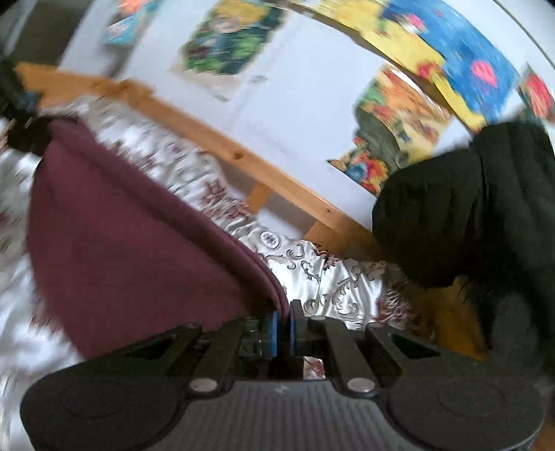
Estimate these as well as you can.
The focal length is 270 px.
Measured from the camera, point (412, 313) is 21.2 in away.
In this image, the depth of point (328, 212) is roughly 27.7 in.
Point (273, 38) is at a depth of 25.8 in.
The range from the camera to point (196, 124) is 27.0 in.
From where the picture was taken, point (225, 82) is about 27.7 in away.
